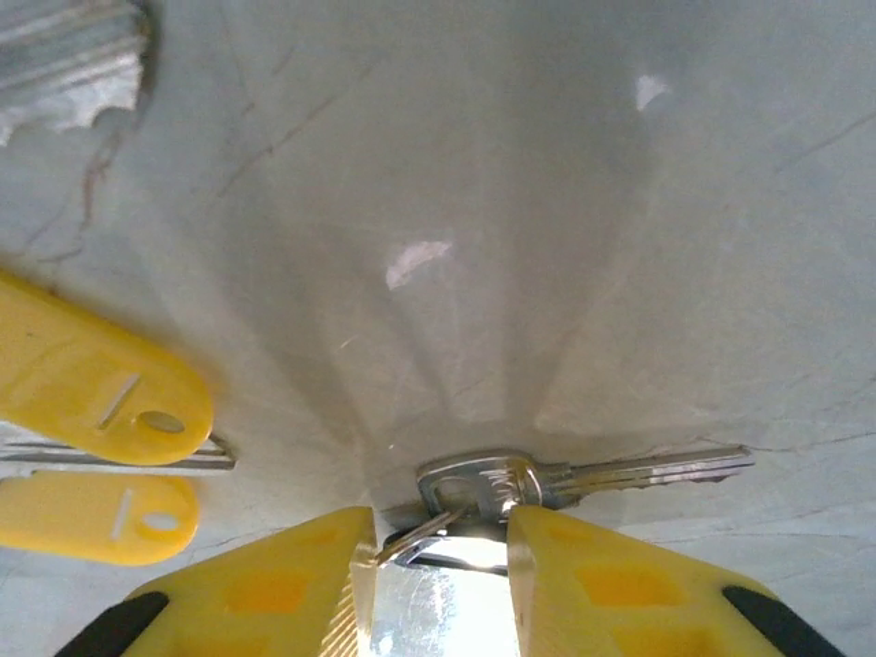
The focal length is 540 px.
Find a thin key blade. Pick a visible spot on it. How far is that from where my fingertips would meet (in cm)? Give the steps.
Where the fingertips would meet: pixel (440, 533), depth: about 9.3 cm
Thin key blade: pixel (709, 464), depth: about 8.7 cm
Forward = object depth - fingertip depth = 8.7 - 9.3 = -0.6 cm
Right of the fingertips: about 4.4 cm
Down from the fingertips: about -1.3 cm
Distance = sqrt(forward^2 + right^2 + down^2) = sqrt((-0.6)^2 + 4.4^2 + (-1.3)^2) = 4.6 cm
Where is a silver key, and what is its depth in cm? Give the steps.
Position in the image: (497, 479)
Edges: (421, 492), (746, 467)
Apparent size = sqrt((746 - 421)^2 + (492 - 467)^2) = 326 px
True size: about 5.4 cm
Depth = focal length * true size / apparent size = 540 * 5.4 / 326 = 8.9 cm
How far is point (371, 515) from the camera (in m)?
0.089
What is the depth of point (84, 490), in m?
0.083
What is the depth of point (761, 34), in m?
0.042
